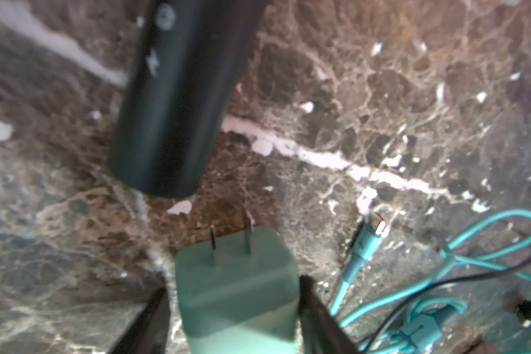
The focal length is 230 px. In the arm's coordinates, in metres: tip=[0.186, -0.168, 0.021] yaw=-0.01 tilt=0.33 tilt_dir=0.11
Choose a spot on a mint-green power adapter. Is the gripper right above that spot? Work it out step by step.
Mint-green power adapter: pixel (253, 340)
Spot straight below the gripper: (232, 299)
Offset right in the picture: about 0.002 m
Offset up in the picture: about 0.001 m
Picture right, in the arm's axes = (cos(yaw), sin(yaw)) = (cos(-0.01), sin(-0.01)) = (1.000, -0.010)
Picture up, in the arm's axes = (-sin(yaw), cos(yaw)) = (0.010, 1.000)
Move = offset right * picture right + offset up * picture up = 0.002 * (1.000, -0.010) + 0.001 * (0.010, 1.000) = (0.002, 0.001) m
Goal = tip + move = (0.186, -0.168) + (0.002, 0.001) = (0.188, -0.167) m
Distance to move = sqrt(0.002^2 + 0.001^2) = 0.002 m
Lined up (within 0.02 m)? 0.002 < 0.02, so yes
